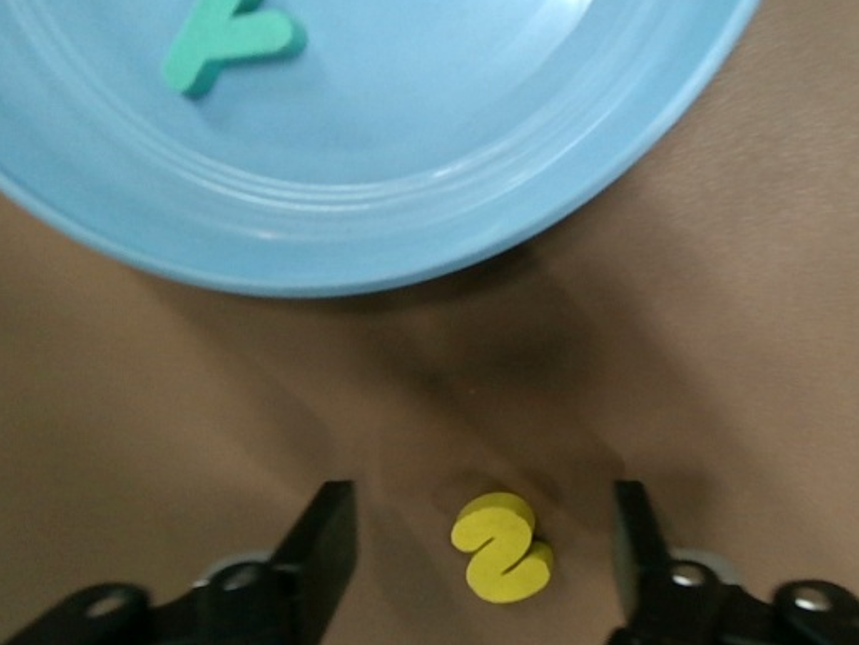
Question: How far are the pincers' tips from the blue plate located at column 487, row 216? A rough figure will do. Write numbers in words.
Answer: eight centimetres

